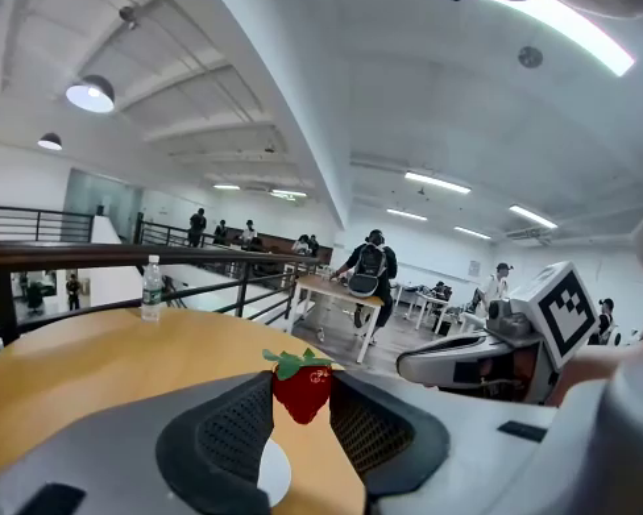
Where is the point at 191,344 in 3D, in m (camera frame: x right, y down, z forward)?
(-0.392, 0.262, 0.495)

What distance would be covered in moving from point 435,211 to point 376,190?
75.55 inches

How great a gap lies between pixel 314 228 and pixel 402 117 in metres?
3.46

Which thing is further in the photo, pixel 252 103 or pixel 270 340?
pixel 252 103

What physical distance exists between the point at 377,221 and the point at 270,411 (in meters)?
6.04

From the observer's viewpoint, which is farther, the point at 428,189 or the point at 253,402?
the point at 428,189

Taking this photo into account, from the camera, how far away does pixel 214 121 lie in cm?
365.2

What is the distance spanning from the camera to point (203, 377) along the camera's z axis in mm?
382

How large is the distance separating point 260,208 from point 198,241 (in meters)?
2.03

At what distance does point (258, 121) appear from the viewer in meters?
3.53

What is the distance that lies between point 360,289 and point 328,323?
1241 millimetres

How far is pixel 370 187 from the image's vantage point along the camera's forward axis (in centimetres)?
576.0

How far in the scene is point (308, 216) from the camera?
5.63 meters

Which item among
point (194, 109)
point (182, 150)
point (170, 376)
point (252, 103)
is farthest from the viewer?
point (182, 150)

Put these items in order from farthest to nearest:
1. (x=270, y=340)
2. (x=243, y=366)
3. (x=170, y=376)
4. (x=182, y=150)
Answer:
(x=182, y=150)
(x=270, y=340)
(x=243, y=366)
(x=170, y=376)

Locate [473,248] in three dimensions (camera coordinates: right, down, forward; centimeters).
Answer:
(478.3, -35.9, 555.5)

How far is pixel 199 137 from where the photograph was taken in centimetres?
422.5

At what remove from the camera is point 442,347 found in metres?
0.19

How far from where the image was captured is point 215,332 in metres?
0.61

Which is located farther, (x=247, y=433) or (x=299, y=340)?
(x=299, y=340)

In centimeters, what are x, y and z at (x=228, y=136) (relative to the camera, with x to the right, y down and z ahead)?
(-218.1, -300.9, 417.3)

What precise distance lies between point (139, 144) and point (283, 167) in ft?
13.36

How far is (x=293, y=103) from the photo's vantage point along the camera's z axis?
135.4 centimetres
